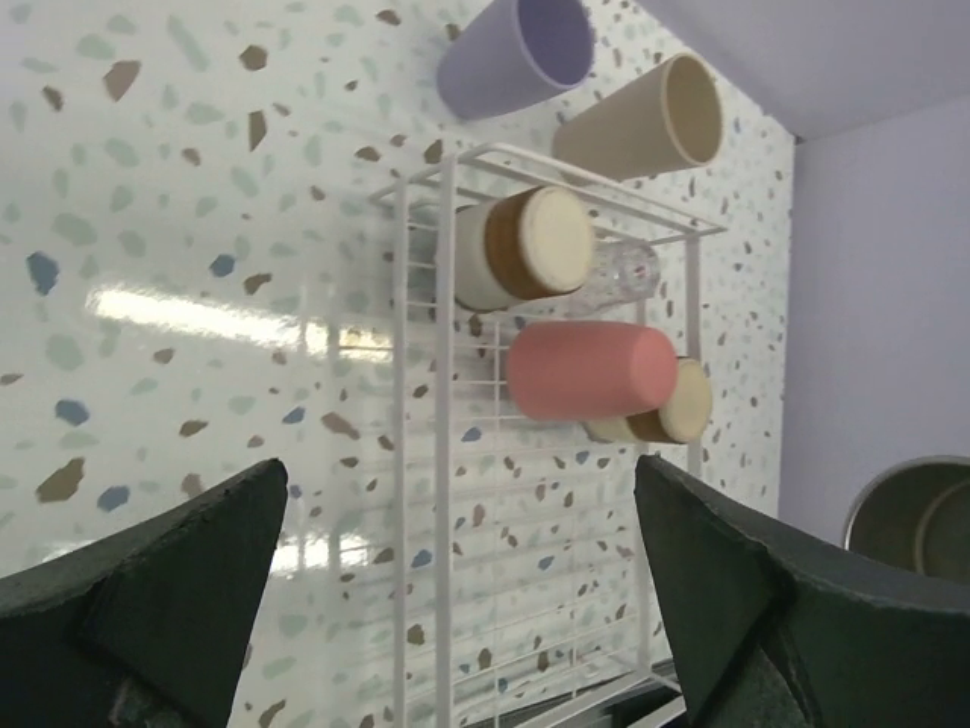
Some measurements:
Advance the TCP 50 centimeters along its approach direction: would it remain short of the beige cup at pixel (655, 128)? Answer: no
does the gripper need to shift left to line up with the lavender cup at pixel (523, 52) Answer: no
20 centimeters forward along the gripper axis — would that still leave it short of the dish rack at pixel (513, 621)? Answer: no
the coral-red cup at pixel (570, 370) less than 10 centimeters from the end effector fingertips Answer: no
To get my fingers lined up with the dish rack, which way and how far do I move sideways? Answer: Should be 2.5 centimeters right.
Is the beige cup at pixel (655, 128) leftwards compared to the claw? Answer: no
